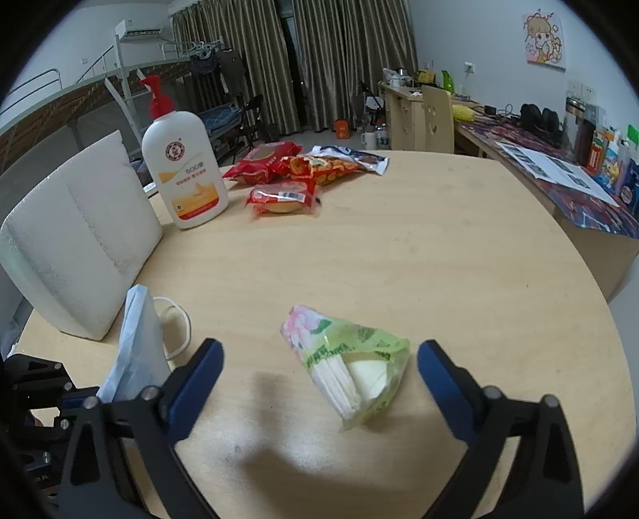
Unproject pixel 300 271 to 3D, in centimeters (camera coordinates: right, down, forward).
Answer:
(-1.5, -0.1, 19.2)

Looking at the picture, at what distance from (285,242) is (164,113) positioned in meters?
0.191

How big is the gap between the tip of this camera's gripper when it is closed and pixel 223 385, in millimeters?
68

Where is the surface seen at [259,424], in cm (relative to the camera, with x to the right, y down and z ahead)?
(-3.3, 8.3, 11.4)

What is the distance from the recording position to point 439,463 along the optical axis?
8.5cm

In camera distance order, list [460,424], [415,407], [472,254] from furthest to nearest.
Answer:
[472,254]
[415,407]
[460,424]

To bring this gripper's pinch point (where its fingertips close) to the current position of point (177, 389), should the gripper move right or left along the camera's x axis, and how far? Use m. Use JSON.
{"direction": "left", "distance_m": 0.049}

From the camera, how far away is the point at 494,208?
0.732 ft

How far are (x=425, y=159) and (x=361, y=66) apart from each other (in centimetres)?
298.3

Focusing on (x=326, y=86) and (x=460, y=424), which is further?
(x=326, y=86)

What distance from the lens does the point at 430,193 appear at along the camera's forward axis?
25.4cm

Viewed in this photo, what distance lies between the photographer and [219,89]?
2485mm

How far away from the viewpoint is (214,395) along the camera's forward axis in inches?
5.01

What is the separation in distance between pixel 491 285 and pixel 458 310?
0.041 meters

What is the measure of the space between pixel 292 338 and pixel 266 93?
3.506m

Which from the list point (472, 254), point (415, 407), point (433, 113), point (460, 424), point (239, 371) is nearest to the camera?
point (460, 424)

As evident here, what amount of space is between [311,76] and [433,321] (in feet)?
10.930

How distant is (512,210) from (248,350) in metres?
0.309

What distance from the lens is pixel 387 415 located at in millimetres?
110

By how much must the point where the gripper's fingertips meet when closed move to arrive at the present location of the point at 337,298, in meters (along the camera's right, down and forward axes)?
(0.011, -0.019, 0.040)

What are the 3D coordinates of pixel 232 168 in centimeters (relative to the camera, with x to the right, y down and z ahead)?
(-12.3, -14.8, 31.0)

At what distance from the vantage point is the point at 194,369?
0.078 metres

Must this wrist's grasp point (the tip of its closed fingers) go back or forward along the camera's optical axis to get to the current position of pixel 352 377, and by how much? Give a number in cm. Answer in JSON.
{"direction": "back", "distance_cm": 3.4}

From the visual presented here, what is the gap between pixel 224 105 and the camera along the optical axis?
8.356 ft

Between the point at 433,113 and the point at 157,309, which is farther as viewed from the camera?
the point at 433,113

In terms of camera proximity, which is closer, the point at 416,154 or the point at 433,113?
the point at 416,154

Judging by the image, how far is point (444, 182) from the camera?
271mm
